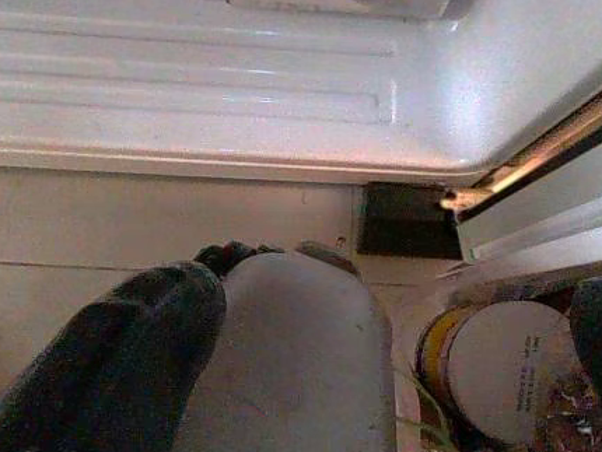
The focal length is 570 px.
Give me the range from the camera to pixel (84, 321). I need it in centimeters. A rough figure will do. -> Approx. 7 centimeters
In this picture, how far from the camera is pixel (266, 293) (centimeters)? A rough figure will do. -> Approx. 14 centimeters
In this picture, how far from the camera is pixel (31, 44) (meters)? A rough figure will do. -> Approx. 0.40 meters
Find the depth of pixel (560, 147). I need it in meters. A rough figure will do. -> Approx. 0.26 meters
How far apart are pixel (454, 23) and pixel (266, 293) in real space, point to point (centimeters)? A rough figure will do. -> Approx. 33 centimeters
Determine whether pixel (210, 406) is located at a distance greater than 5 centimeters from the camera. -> Yes
